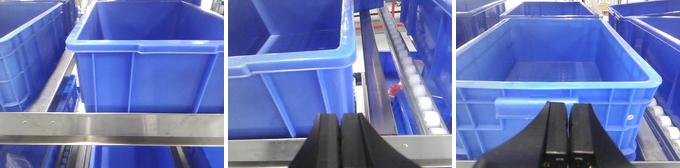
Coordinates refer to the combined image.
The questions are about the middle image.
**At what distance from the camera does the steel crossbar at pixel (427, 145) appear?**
28.6 cm

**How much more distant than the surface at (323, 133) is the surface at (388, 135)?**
19.5 cm

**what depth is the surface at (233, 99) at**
25.9 cm

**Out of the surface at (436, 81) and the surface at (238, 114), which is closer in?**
the surface at (238, 114)

